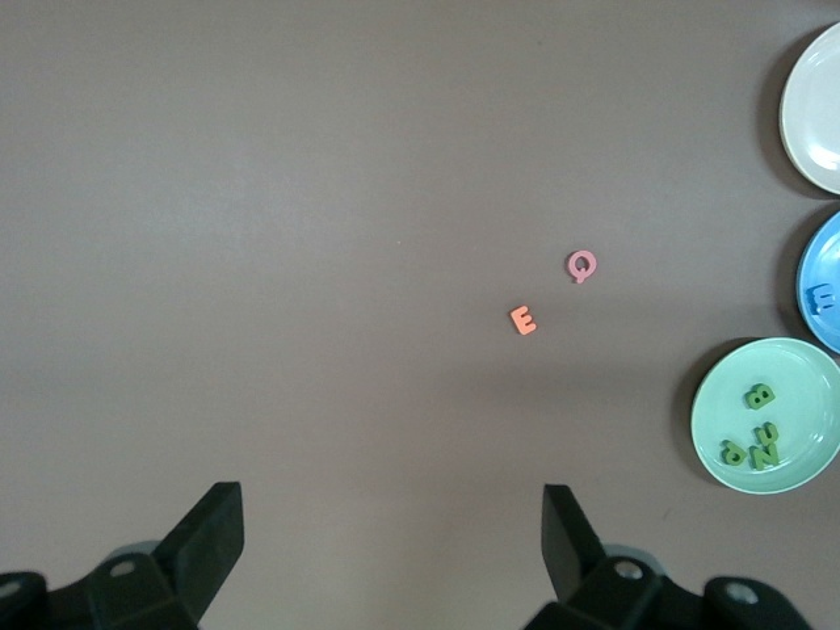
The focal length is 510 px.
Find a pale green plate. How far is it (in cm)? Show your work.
Pixel: (803, 377)
Opposite edges: (765, 339), (765, 492)
Apparent span = 492 - 339 = 153 px
Actual span ≈ 19.6 cm
Depth = focal length * actual span / apparent span = 510 * 19.6 / 153 = 65.3 cm
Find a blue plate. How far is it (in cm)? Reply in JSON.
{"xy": [818, 281], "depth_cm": 61.6}
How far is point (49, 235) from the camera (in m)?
0.586
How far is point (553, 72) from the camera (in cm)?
58.2
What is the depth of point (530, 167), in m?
0.595
